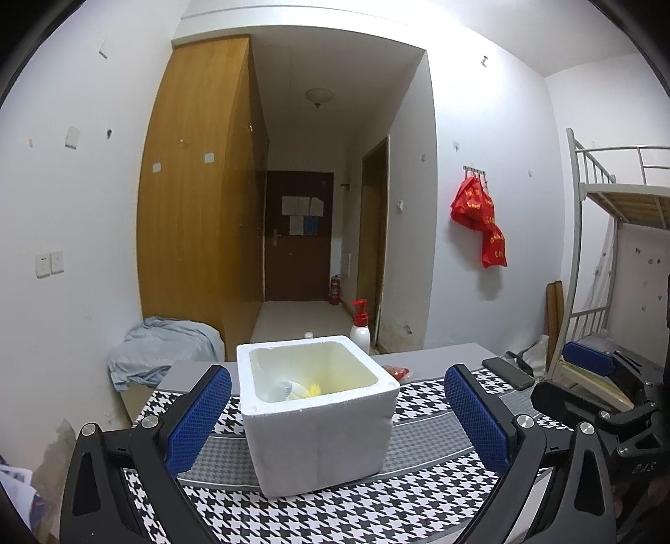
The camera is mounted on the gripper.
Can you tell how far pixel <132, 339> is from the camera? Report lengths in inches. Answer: Approx. 43.4 inches.
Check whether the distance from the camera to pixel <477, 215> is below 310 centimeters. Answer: Yes.
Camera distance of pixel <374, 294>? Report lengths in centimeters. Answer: Approx. 304.8 centimeters.
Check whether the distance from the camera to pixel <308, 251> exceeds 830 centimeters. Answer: No.
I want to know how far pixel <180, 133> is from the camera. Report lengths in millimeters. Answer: Approx. 1131 millimeters.
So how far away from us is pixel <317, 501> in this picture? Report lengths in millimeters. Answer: Approx. 255 millimeters.
